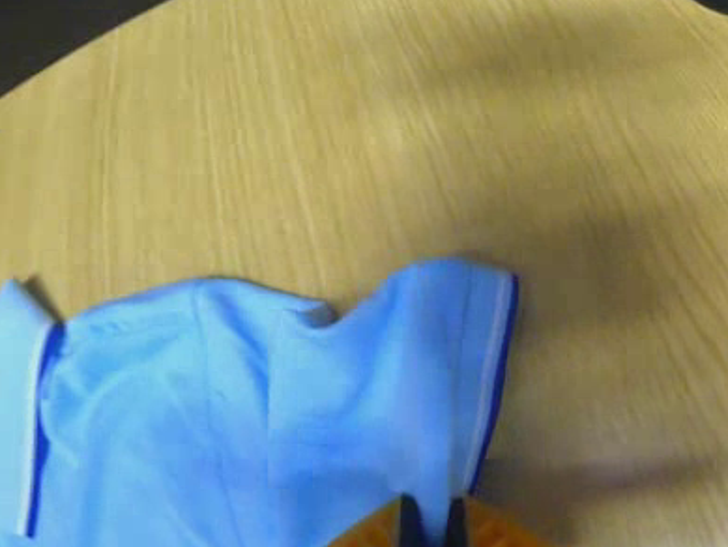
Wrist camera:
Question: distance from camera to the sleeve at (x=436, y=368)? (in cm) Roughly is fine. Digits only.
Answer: 16

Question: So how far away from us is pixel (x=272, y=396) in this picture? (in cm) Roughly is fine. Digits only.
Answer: 18

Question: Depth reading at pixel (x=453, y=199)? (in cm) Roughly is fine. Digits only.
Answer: 19

